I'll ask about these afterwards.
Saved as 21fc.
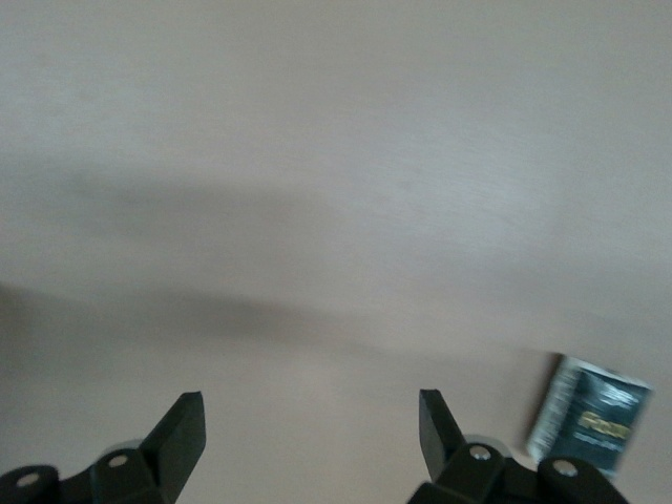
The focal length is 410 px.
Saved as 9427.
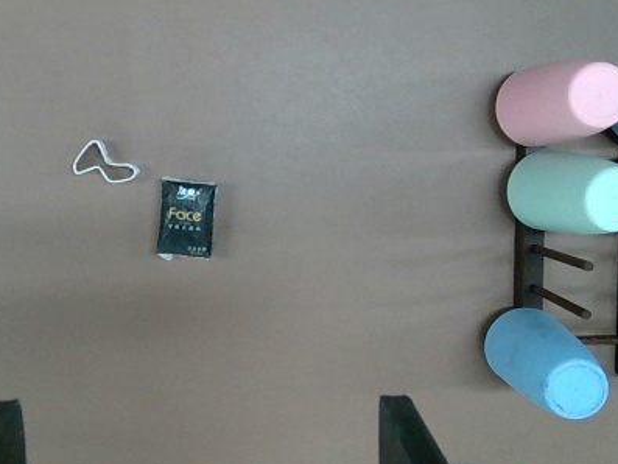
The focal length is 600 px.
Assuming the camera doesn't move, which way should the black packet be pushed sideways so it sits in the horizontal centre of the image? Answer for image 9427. right
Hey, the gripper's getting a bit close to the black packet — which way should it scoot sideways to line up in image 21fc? right
